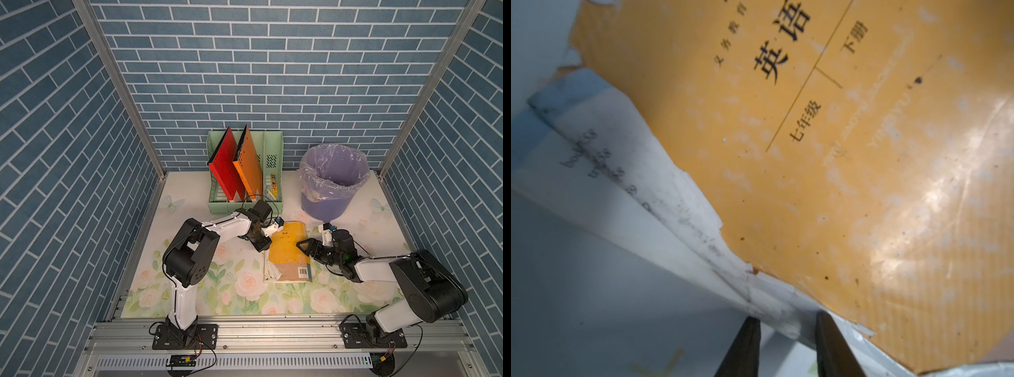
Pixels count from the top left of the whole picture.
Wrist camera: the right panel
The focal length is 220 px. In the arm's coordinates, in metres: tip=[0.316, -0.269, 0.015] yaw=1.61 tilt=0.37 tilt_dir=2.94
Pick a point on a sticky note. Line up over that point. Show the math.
Sticky note: at (612, 170)
Where the gripper would land: (792, 308)
Error right in the image ~ -0.064 m
Error up in the image ~ 0.056 m
Image right, in the arm's axes = (cos(yaw), sin(yaw)) = (cos(1.61), sin(1.61)) = (-0.039, 0.999)
Image up, in the arm's axes = (-sin(yaw), cos(yaw)) = (-0.999, -0.039)
Move = error right * image right + error up * image up = -0.064 * (-0.039, 0.999) + 0.056 * (-0.999, -0.039) = (-0.053, -0.066) m
Target = tip + move = (0.316, -0.269) + (-0.053, -0.066) = (0.263, -0.335) m
Distance to move = sqrt((-0.053)**2 + (-0.066)**2) = 0.085 m
Lined up already (within 0.02 m)? 0.085 >= 0.02, so no
